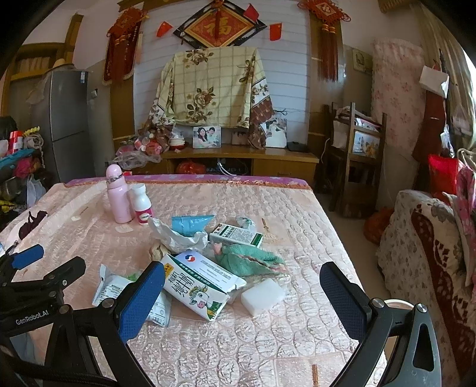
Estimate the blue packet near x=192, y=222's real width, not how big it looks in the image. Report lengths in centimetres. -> 3.7 centimetres
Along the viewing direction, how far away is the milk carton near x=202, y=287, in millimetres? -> 239 millimetres
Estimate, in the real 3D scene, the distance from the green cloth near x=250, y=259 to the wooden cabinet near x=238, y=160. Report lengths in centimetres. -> 129.8 centimetres
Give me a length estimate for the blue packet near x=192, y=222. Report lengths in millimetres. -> 63 millimetres
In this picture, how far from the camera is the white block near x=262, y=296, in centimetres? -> 25.2 centimetres
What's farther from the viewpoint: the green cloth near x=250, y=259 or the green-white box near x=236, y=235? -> the green-white box
